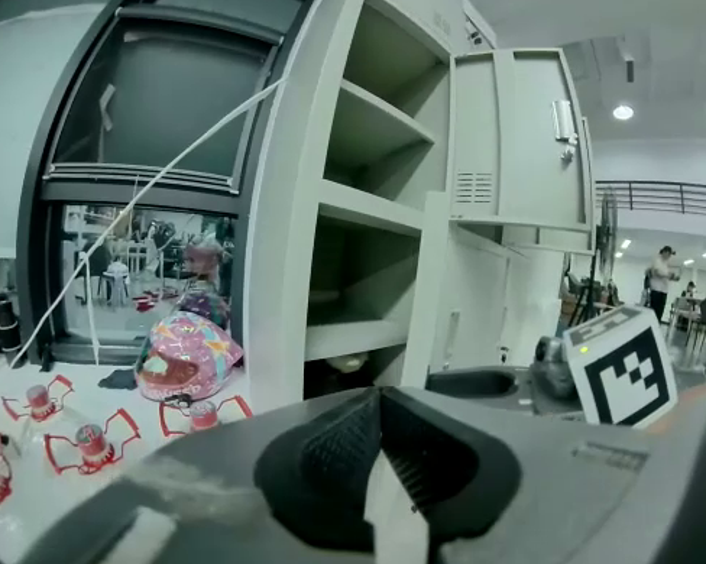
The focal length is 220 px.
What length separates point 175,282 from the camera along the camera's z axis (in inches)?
35.26

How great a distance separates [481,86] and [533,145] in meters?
0.182

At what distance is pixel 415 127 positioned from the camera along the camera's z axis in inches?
14.57

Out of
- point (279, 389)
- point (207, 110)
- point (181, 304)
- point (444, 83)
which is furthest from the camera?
point (181, 304)

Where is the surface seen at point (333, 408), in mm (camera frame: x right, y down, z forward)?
(-9, 52, 84)

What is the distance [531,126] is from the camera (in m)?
0.269

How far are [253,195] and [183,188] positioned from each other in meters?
0.271

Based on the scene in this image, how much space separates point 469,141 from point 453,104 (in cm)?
9.1

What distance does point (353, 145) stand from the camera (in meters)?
0.483

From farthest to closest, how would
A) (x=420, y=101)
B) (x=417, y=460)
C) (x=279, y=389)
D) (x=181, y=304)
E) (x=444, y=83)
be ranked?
(x=181, y=304)
(x=420, y=101)
(x=444, y=83)
(x=279, y=389)
(x=417, y=460)

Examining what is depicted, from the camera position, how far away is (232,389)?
0.663m

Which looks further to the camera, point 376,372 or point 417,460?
point 376,372

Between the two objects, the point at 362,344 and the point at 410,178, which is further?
the point at 410,178

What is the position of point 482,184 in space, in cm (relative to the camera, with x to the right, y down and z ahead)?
(23.2, -17.8, 33.5)

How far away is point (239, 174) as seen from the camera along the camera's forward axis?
765mm

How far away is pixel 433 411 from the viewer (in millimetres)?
78

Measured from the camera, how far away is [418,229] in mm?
335

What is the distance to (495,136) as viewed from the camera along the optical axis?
31.1 cm

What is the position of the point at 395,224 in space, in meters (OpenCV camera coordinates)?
(0.064, -0.087, 0.320)

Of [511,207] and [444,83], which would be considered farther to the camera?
[444,83]

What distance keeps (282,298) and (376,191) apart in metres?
0.459

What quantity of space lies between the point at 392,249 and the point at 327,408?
0.472 metres

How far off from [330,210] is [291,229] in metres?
0.061
